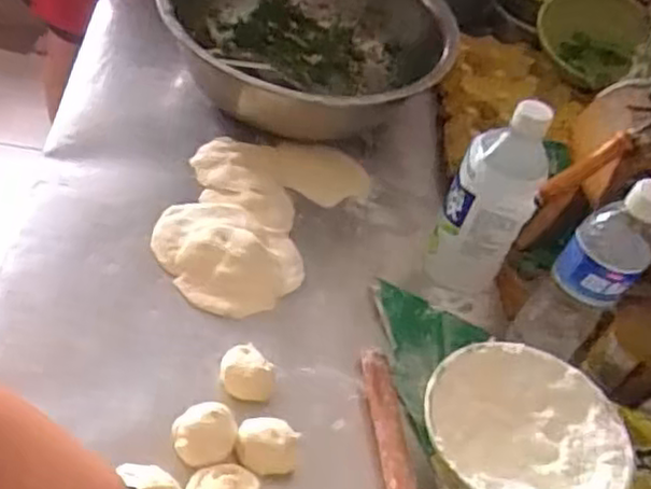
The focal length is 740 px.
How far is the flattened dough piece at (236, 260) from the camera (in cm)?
79.2
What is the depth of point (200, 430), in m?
0.615
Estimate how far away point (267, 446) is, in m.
0.621
